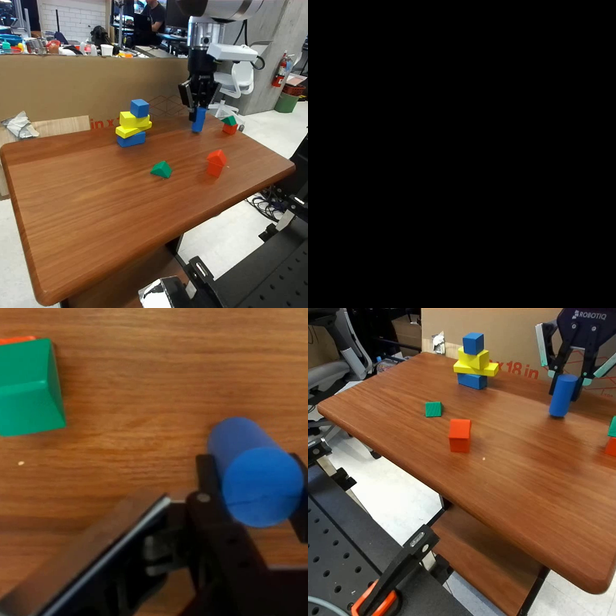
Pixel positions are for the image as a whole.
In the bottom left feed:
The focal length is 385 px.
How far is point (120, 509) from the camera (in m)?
0.118
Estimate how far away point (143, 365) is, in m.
0.199
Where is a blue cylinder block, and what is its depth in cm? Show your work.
Position in the image: (263, 488)
Opposite edges: (220, 481), (293, 458)
Size in pixels = √((293 - 220)² + (481 - 458)²) = 77 px
Physical size ≈ 2.8 cm
Distance from the camera = focal length × physical size / size in pixels = 385 × 2.8 / 77 = 14.0 cm
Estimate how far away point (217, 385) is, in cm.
20.2
